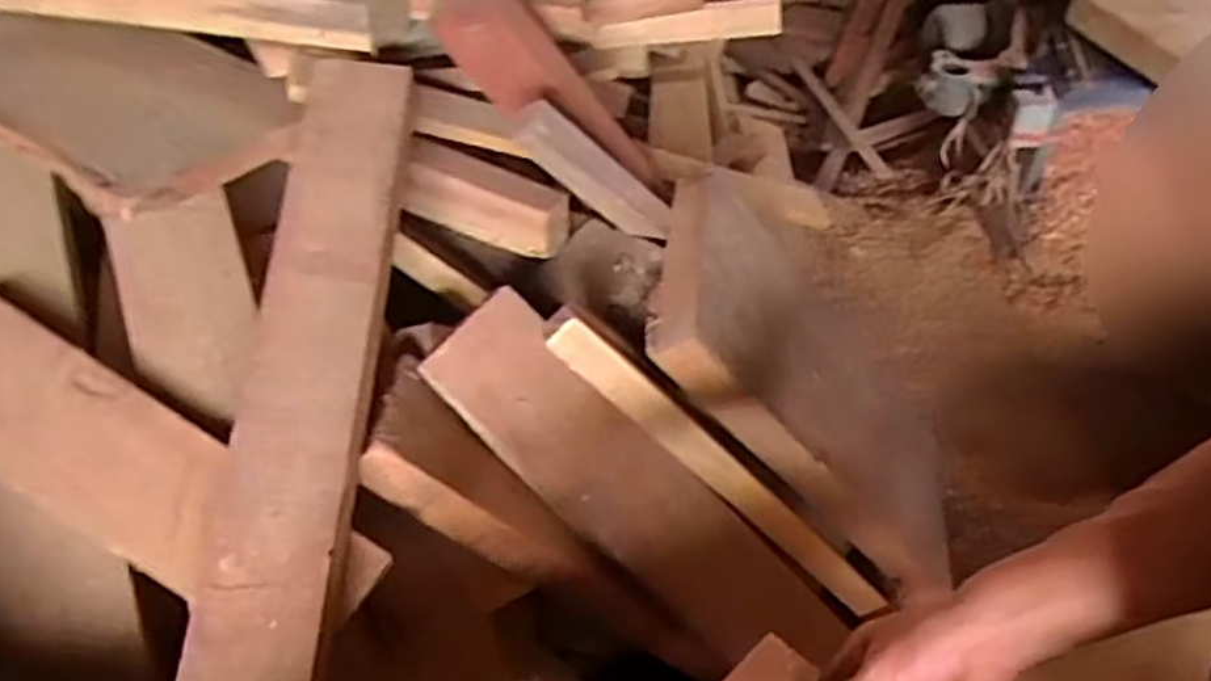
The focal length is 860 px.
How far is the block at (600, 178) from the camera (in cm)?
101.1
